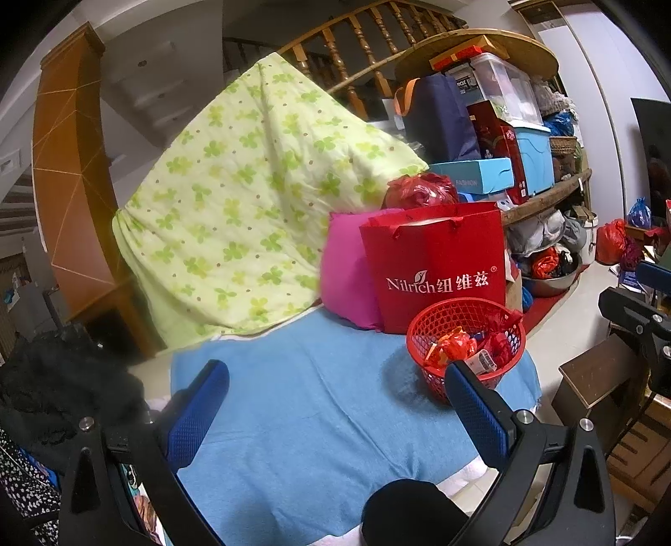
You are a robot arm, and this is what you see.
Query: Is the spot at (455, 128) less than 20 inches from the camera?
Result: No
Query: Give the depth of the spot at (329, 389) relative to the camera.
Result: Approx. 602 millimeters
